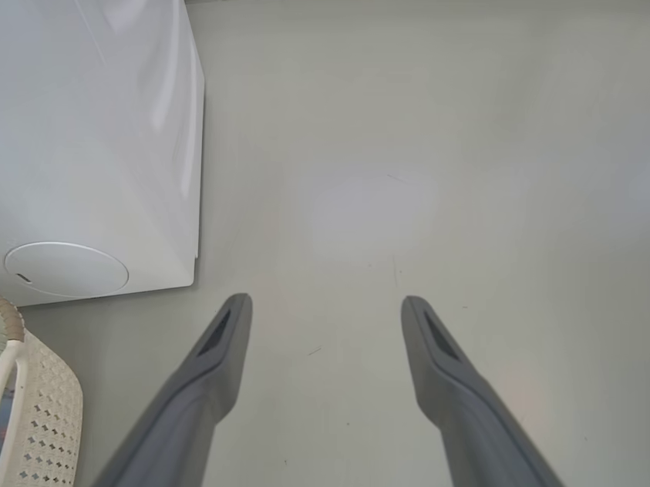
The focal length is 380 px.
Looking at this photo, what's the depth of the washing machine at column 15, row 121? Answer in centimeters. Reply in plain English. Around 21.4 centimetres.
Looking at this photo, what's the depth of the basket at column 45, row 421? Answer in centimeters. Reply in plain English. Around 27.3 centimetres.
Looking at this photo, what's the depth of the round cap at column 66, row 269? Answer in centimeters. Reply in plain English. Around 33.8 centimetres.
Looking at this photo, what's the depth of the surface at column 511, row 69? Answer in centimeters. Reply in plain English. Around 62.4 centimetres.
